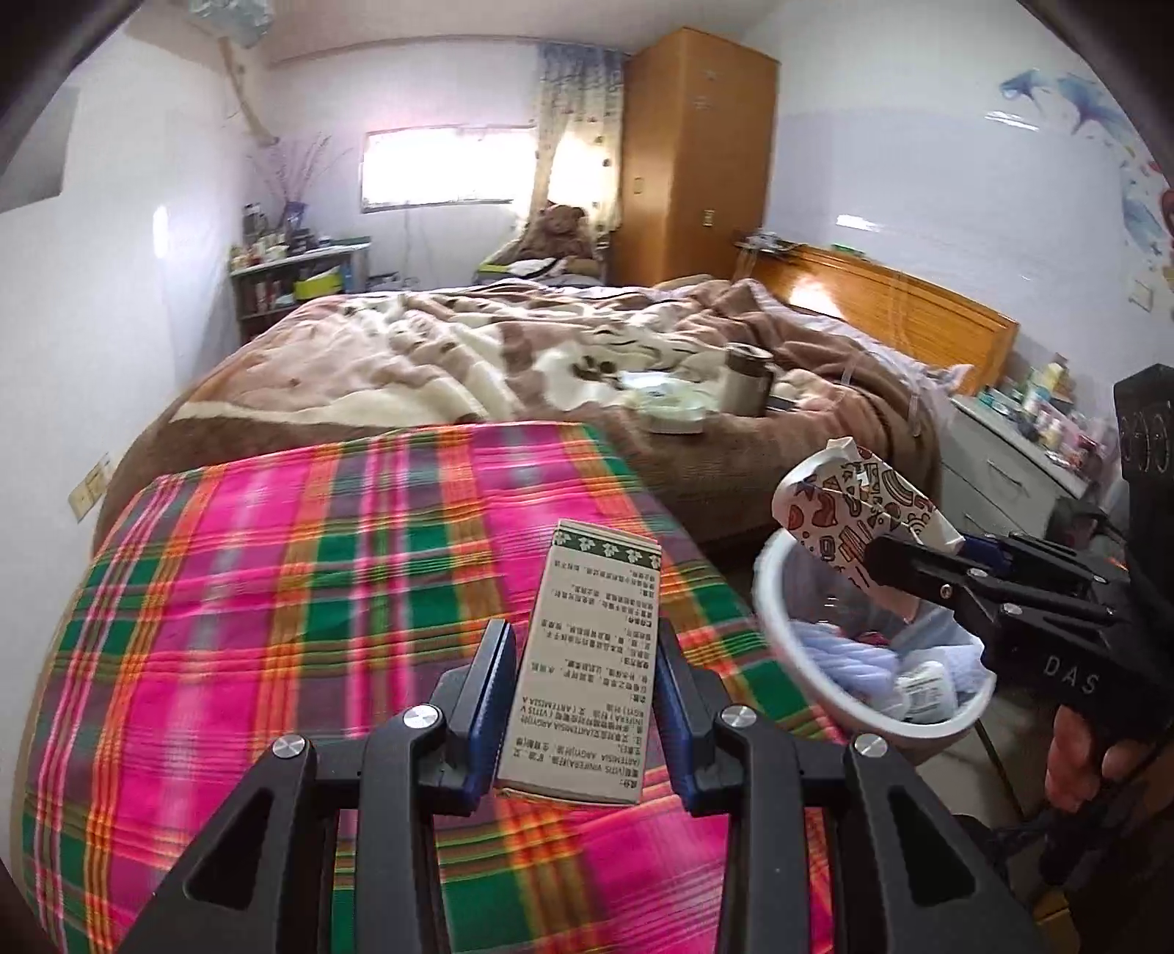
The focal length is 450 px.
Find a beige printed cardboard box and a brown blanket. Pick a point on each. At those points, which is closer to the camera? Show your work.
Beige printed cardboard box: pixel (588, 661), depth ≈ 9.6 cm
Brown blanket: pixel (476, 368), depth ≈ 74.2 cm
Comparison: 9.6 < 74.2
Answer: beige printed cardboard box
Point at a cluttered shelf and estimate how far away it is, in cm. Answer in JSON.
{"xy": [294, 272], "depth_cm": 176.7}
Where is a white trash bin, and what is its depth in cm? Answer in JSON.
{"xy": [778, 631], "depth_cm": 28.6}
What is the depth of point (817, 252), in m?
1.437
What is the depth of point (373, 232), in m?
1.996
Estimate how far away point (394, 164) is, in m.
1.798
